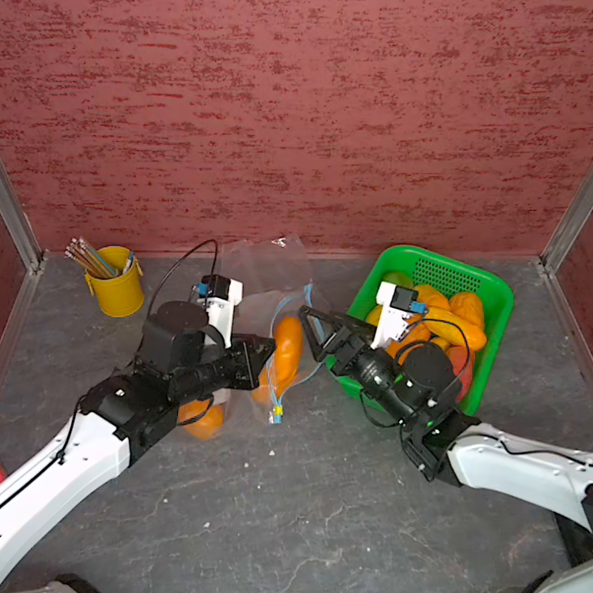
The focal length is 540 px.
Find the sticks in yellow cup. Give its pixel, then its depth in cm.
(77, 248), 99.8 cm
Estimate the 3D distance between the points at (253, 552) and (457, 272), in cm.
65.6
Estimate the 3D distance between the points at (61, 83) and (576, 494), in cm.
96.4
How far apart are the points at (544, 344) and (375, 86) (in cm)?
60.8
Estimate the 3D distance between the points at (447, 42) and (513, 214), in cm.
43.6
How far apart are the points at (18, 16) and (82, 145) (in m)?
0.238
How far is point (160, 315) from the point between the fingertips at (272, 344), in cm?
22.4
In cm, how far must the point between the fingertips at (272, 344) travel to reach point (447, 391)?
25.1
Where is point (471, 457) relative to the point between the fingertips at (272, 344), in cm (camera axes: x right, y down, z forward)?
22.0, 11.6, -16.1
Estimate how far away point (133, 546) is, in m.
0.840
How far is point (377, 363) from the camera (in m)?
0.715
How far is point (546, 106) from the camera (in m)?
0.976
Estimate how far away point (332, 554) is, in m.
0.833
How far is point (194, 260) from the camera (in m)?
1.249
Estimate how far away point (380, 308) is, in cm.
72.5
